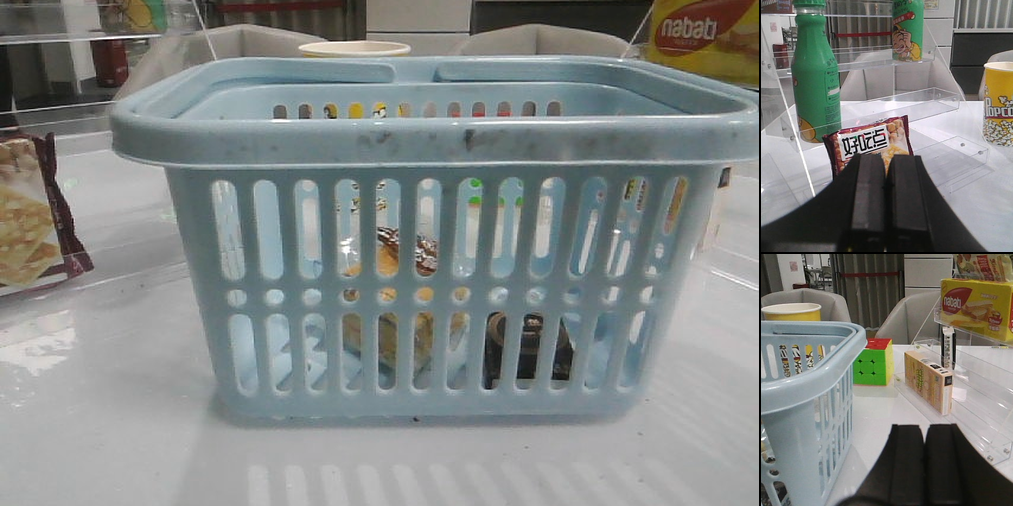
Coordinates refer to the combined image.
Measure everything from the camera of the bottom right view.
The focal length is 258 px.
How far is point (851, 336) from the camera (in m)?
0.322
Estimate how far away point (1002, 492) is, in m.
0.072
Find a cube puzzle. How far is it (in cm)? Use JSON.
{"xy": [873, 362], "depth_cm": 58.6}
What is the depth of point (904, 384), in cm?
60.1
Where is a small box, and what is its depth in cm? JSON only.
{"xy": [928, 380], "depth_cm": 50.1}
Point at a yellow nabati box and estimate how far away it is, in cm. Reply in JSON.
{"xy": [985, 306], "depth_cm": 45.1}
